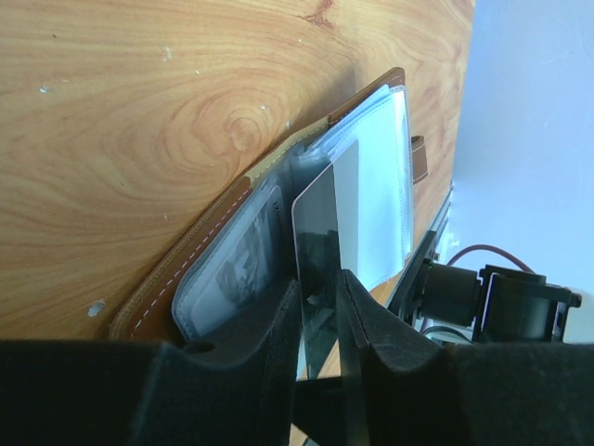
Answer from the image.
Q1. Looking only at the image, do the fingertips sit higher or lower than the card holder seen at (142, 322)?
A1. higher

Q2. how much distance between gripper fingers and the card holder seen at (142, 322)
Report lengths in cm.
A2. 7.3 centimetres

